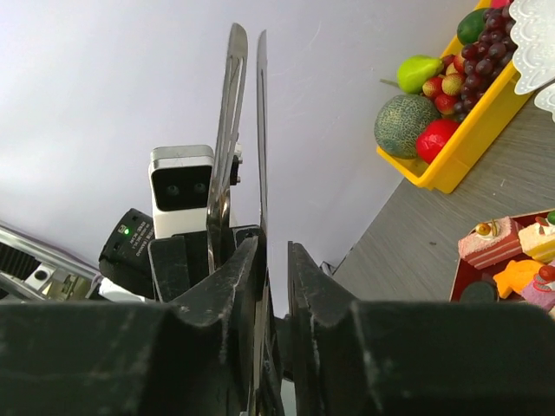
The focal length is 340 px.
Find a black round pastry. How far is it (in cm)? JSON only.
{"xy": [479, 292], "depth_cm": 37.4}
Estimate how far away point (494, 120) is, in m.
0.478
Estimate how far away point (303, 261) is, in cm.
11.4
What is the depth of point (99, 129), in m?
0.715
